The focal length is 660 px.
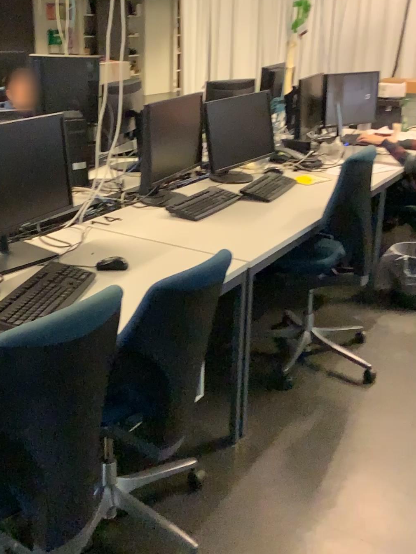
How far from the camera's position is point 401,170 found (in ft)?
13.4

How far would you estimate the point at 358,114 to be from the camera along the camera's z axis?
15.2 feet

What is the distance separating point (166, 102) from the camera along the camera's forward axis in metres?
2.90

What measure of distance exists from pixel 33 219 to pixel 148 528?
3.62 feet

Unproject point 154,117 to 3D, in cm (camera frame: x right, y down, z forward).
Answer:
(-24, -70, 284)

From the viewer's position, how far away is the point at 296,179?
3461mm

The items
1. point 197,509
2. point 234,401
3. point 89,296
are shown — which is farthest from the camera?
point 234,401

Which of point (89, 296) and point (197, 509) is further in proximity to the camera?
point (197, 509)

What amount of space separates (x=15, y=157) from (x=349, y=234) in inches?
56.9

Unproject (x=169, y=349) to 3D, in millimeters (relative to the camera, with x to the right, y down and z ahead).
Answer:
(-98, 184, 1689)

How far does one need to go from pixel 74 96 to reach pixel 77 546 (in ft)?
7.28

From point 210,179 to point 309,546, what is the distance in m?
1.89

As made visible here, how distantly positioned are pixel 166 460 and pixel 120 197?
1.28m

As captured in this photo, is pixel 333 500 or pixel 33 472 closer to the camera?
pixel 33 472

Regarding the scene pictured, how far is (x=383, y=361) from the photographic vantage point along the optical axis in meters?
3.21

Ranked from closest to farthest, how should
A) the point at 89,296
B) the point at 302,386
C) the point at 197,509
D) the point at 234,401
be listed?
the point at 89,296
the point at 197,509
the point at 234,401
the point at 302,386

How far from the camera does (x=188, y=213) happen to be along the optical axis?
2822 millimetres

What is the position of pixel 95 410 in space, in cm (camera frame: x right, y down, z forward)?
(-24, 29, 142)

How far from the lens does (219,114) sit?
10.9 ft

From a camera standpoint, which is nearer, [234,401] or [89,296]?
[89,296]

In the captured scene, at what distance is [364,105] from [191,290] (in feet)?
11.4

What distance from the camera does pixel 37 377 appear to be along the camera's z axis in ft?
4.09

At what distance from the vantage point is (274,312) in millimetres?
3564
